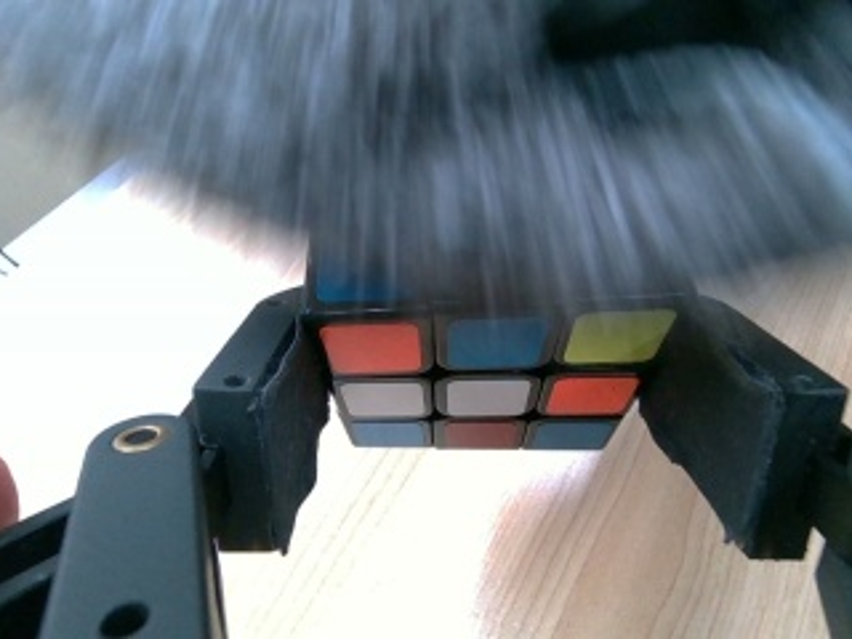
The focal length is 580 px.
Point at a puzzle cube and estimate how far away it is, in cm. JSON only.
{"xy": [483, 382], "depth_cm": 9.6}
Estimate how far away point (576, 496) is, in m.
0.175
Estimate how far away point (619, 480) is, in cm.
17.4
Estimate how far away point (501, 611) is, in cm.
16.0
